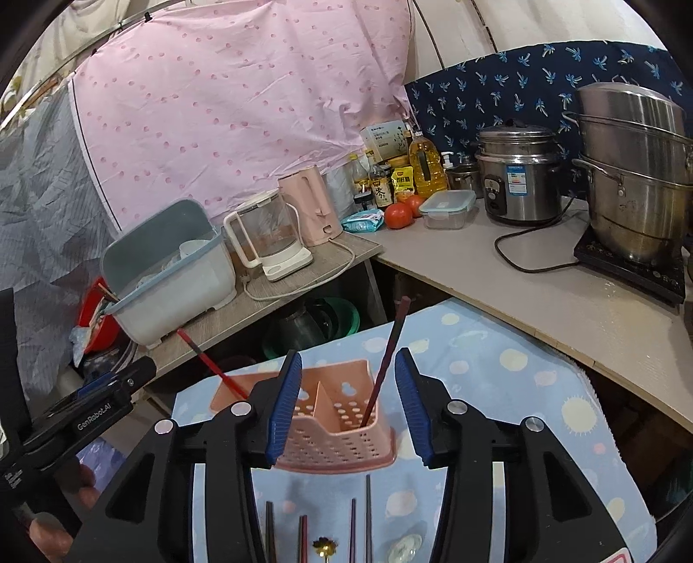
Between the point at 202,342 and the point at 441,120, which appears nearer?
the point at 202,342

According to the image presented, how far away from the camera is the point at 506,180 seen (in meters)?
0.541

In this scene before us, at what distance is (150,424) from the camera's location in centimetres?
59.1

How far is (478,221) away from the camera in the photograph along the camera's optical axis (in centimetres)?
69.9

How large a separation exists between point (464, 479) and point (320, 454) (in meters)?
0.269

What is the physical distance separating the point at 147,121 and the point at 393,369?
1.004 meters

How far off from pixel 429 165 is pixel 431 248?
1.127ft

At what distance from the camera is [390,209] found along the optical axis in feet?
2.630

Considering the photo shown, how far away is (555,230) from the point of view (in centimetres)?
53.3

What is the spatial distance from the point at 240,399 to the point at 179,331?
11.4 centimetres

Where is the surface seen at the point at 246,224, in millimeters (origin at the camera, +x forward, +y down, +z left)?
(691, -187, 281)

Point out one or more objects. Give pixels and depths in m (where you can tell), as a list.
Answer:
- small gold spoon (322,548)
- dark chopstick (385,359): 0.245 m

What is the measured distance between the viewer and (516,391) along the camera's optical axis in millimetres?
302

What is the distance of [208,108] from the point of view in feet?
2.125

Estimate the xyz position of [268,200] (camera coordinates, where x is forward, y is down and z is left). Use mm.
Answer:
(651, -236, 208)

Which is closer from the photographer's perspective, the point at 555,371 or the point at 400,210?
the point at 555,371

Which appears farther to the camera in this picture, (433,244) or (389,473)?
(433,244)

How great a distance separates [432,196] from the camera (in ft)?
2.568
